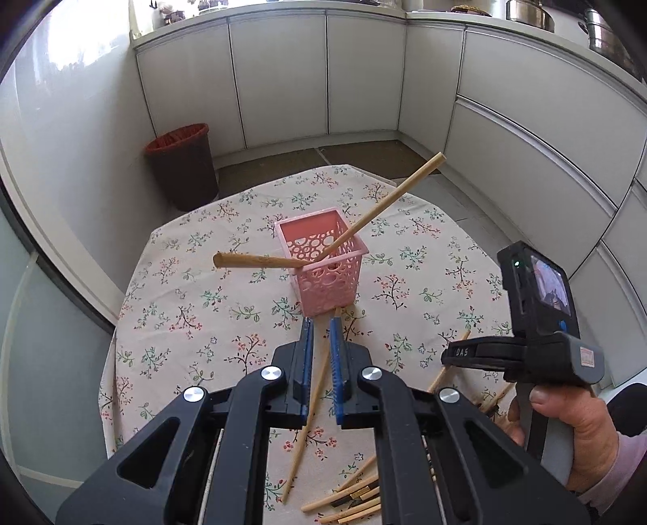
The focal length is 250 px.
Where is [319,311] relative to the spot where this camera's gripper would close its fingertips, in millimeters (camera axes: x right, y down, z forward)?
(-5, 22, 171)

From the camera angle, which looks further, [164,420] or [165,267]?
[165,267]

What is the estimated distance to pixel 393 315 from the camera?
0.993 ft

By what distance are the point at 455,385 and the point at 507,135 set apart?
810 millimetres

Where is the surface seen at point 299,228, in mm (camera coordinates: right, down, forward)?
(-27, -41, 279)

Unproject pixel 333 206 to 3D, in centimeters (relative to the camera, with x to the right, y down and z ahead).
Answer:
(1.8, -10.4, 43.7)

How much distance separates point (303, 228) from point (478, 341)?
8.32 inches

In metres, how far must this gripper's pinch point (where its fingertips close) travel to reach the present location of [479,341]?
0.113

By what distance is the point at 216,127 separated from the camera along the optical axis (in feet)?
2.969

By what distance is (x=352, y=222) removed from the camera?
1.361 ft

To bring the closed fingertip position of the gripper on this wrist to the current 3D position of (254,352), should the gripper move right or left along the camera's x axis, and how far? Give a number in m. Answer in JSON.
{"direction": "left", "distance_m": 0.081}

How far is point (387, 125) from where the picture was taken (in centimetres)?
116.7

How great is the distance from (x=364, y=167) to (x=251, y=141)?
1.769ft

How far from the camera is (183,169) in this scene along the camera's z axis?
0.742m

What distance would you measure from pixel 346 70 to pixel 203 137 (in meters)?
0.696

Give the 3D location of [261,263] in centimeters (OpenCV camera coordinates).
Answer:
(-4.1, -0.1, 16.3)

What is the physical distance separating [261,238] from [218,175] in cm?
85.8

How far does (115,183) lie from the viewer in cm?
50.2

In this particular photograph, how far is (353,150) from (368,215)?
108.0 centimetres

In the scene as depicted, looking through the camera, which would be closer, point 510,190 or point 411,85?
point 510,190

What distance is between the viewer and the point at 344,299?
0.987ft

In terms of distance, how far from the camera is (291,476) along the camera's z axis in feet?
0.594

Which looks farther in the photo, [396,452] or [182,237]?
[182,237]

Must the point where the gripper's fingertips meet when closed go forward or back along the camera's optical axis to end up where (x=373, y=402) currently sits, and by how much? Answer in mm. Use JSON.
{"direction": "back", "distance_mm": 62}

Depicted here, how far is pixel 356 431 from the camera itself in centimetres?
21.4

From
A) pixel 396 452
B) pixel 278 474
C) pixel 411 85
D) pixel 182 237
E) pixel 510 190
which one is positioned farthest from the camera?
pixel 411 85

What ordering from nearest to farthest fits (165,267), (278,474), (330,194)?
(278,474)
(165,267)
(330,194)
